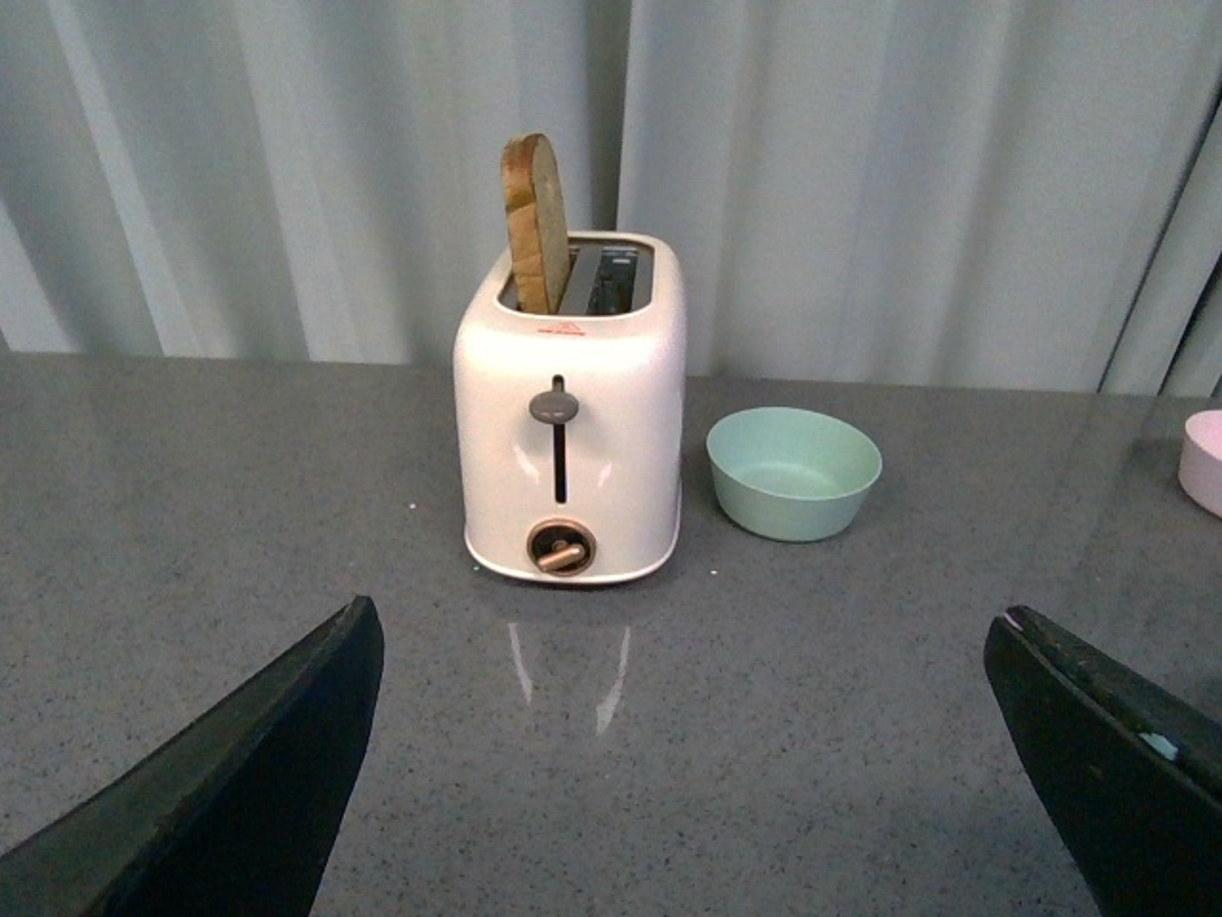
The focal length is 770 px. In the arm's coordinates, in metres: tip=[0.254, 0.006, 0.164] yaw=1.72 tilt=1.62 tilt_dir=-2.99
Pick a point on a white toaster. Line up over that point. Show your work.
White toaster: pixel (569, 430)
Where the gripper would land: below the picture
Offset right in the picture: about -0.025 m
Offset up in the picture: about 0.280 m
Picture right, in the arm's axes = (cos(yaw), sin(yaw)) = (cos(1.72), sin(1.72)) = (-0.149, 0.989)
Picture up, in the arm's axes = (-sin(yaw), cos(yaw)) = (-0.989, -0.149)
Move = offset right * picture right + offset up * picture up = -0.025 * (-0.149, 0.989) + 0.280 * (-0.989, -0.149) = (-0.273, -0.066) m
Goal = tip + move = (0.254, 0.006) + (-0.273, -0.066) = (-0.019, -0.060) m
Length of the move = sqrt((-0.273)^2 + (-0.066)^2) = 0.281 m
Already lined up (within 0.02 m)? 0.281 >= 0.02, so no
